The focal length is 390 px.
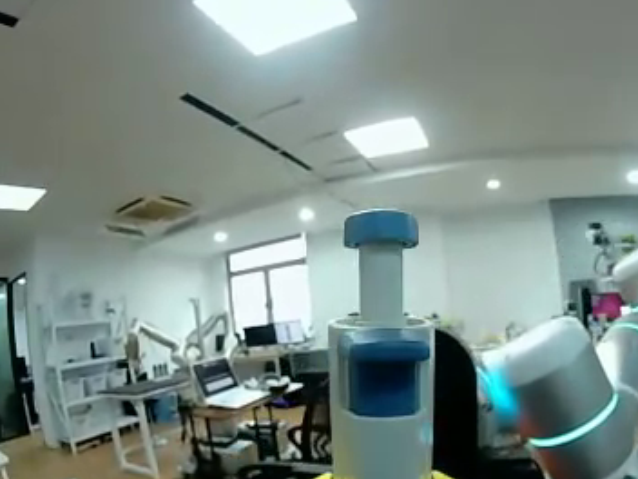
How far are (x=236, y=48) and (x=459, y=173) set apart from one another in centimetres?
280.0

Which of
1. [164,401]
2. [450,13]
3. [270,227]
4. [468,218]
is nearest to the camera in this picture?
[450,13]

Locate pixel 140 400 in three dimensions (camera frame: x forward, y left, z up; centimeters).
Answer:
(266.9, 148.5, -117.8)

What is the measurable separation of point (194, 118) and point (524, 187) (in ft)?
12.582

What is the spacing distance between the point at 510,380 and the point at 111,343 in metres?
5.165

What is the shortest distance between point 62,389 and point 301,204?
11.677ft

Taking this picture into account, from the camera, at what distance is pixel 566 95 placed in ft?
7.748

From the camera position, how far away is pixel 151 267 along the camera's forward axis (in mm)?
5496

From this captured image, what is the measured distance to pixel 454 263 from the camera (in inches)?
198.10

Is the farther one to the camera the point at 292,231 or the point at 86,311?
the point at 292,231

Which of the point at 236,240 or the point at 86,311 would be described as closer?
the point at 86,311

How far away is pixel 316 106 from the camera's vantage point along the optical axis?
266.5 cm

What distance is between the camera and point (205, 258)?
673.8 centimetres

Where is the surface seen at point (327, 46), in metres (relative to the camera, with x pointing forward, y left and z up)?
(2.009, -0.004, 1.115)

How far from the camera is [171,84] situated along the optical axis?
6.906 ft

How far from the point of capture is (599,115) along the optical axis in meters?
2.534

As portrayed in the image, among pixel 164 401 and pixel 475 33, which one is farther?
pixel 164 401

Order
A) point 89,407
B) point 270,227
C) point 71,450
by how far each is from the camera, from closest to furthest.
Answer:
1. point 71,450
2. point 89,407
3. point 270,227

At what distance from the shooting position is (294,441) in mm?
1755

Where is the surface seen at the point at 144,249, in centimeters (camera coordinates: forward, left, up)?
(542.7, 264.4, -2.3)

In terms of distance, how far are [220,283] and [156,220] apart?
226.6 centimetres

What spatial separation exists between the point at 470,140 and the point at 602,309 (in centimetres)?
290.9

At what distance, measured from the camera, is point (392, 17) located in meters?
1.773
